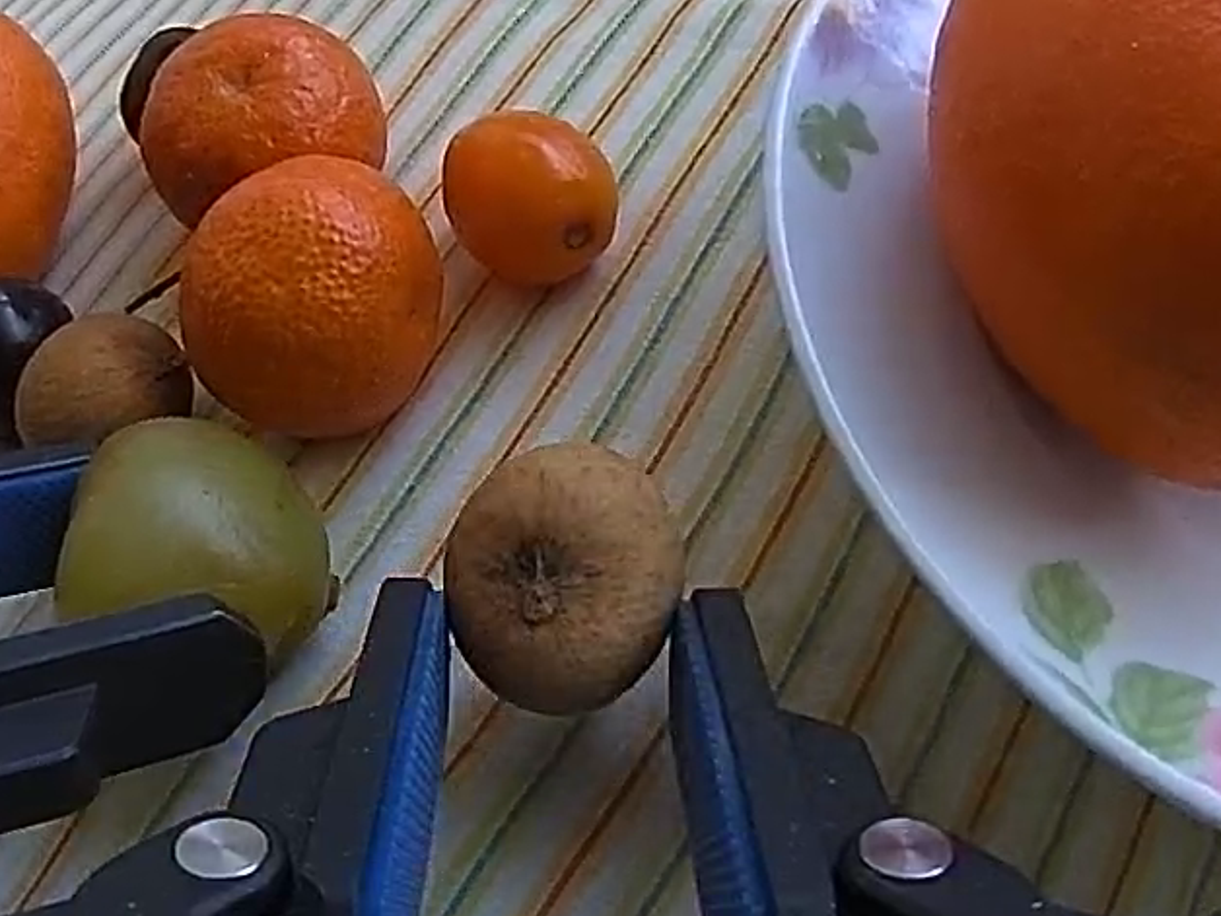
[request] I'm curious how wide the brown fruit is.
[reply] ~2.3 centimeters
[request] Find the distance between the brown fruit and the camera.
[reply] ~11.4 centimeters
